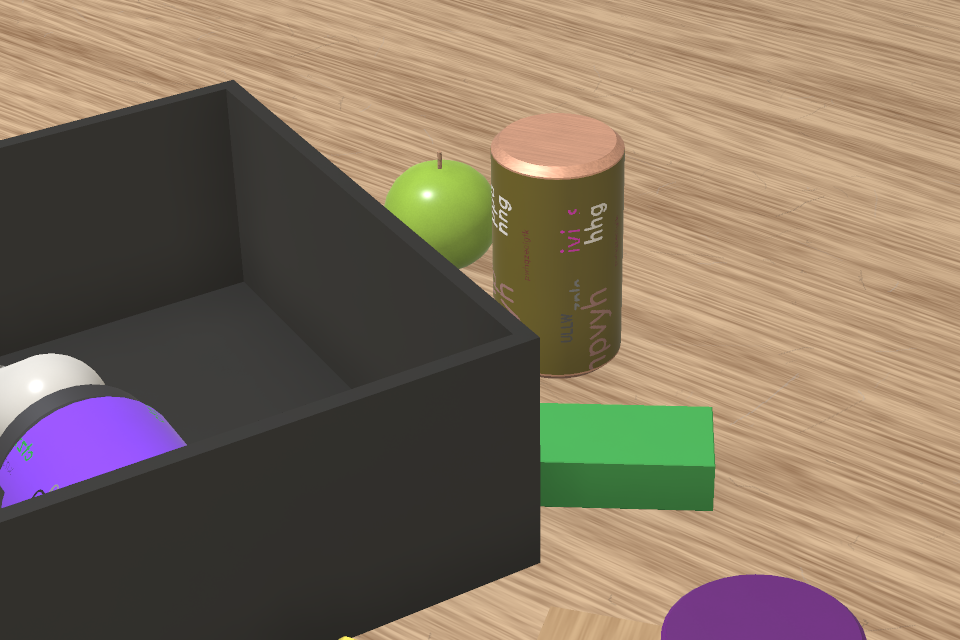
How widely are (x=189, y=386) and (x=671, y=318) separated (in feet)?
0.845

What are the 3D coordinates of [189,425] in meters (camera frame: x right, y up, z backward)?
(-0.144, -0.052, -1.015)

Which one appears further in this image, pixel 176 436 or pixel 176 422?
pixel 176 422

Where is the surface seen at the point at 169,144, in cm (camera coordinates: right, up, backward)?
(-16.1, 9.1, -106.8)

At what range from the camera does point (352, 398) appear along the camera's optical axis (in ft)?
2.702

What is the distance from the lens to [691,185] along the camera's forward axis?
1223 mm

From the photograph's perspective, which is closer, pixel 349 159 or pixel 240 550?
pixel 240 550

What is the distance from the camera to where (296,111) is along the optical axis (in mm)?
1318

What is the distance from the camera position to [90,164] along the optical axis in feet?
3.440

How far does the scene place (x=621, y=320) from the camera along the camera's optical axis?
109.6 centimetres

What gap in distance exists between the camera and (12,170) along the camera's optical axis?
1027 millimetres

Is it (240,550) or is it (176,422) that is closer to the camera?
(240,550)

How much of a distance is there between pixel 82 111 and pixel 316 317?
34.8 centimetres

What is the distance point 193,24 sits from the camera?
1.438 m

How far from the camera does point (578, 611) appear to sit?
85.3cm

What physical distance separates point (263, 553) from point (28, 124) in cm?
56.1

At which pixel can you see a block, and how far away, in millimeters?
(627, 456), 946 millimeters

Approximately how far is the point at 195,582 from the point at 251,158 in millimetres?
310
